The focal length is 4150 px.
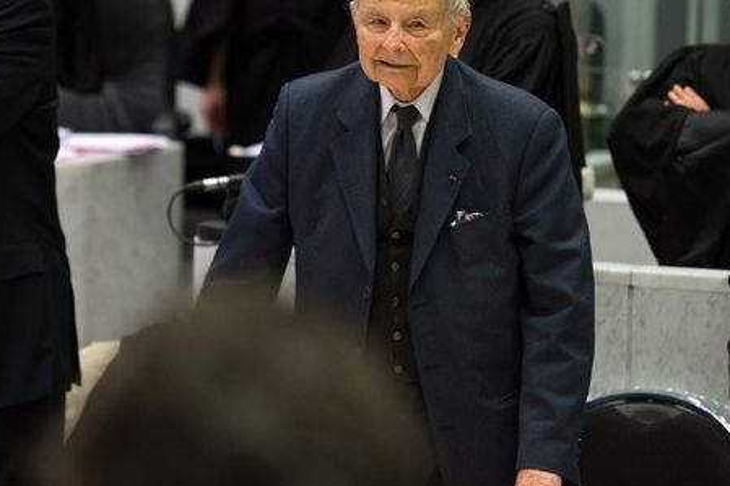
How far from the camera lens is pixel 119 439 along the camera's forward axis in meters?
2.71

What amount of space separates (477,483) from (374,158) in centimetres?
64

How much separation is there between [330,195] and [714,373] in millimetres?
2435

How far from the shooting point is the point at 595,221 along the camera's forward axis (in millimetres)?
12941

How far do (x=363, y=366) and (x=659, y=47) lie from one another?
1098 cm

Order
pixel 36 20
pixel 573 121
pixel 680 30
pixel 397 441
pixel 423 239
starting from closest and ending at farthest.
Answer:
pixel 397 441 < pixel 423 239 < pixel 36 20 < pixel 573 121 < pixel 680 30

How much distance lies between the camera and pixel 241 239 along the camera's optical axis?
25.8 feet

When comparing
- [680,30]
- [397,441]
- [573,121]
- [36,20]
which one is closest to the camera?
[397,441]

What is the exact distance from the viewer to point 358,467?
104 inches

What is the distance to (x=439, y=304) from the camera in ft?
25.0

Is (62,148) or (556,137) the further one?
(62,148)

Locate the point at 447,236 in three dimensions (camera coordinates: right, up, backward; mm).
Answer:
(153, 12, -7652)

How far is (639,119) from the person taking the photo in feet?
36.0

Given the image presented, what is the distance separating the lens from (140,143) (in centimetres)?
1535

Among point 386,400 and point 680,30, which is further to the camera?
point 680,30

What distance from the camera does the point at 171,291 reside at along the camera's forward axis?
295 centimetres

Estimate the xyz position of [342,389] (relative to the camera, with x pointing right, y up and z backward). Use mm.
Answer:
(-15, -95, -2694)

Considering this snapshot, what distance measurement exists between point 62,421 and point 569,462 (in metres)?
2.10

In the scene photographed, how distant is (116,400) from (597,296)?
24.8ft

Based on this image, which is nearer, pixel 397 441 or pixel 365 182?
pixel 397 441

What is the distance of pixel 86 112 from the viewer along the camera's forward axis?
17614mm

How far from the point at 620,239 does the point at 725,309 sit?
2.93 metres

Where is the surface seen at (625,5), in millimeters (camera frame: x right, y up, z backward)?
(865, 790, -13796)
